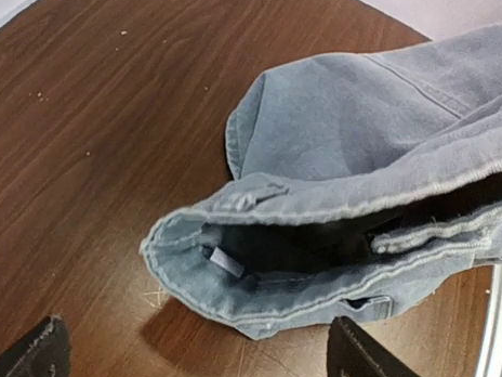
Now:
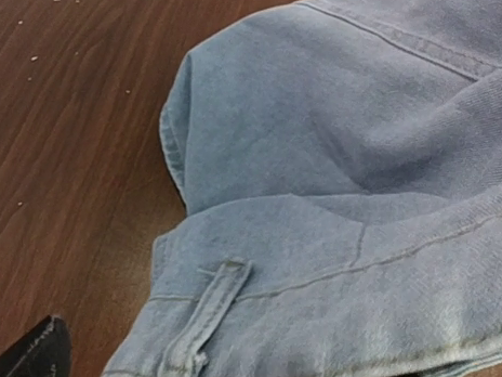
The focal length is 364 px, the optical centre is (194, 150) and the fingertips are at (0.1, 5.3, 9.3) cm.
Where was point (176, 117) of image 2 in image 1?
[243, 122]
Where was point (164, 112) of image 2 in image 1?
[233, 116]
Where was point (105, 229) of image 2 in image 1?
[164, 197]
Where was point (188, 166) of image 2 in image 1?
[247, 160]
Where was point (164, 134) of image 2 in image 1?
[230, 134]
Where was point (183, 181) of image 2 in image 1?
[240, 173]
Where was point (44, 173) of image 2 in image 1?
[117, 134]
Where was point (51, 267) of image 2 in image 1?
[106, 216]
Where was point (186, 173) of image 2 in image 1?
[244, 165]
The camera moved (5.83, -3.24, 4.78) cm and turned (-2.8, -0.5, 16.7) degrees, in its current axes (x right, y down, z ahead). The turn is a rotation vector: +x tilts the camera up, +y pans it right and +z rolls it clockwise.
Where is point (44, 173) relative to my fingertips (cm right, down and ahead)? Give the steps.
Same point in image 1: (117, 134)
Lens distortion: too large to triangulate
Depth ≈ 31.2 cm
Right of the camera ≈ -13.6 cm
Down from the camera ≈ 2.1 cm
Offset = (right, down, depth) - fingertips = (-13.6, 2.1, 31.2) - (0.1, 5.3, 9.3) = (-13.7, -3.2, 21.9) cm
Between the fingers? no
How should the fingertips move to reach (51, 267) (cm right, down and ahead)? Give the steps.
Same point in image 1: (106, 216)
Lens distortion: too large to triangulate
Depth ≈ 26.9 cm
Right of the camera ≈ -11.5 cm
Down from the camera ≈ 9.4 cm
Offset = (right, down, depth) - fingertips = (-11.5, 9.4, 26.9) - (0.1, 5.3, 9.3) = (-11.6, 4.1, 17.6) cm
Between the fingers? no
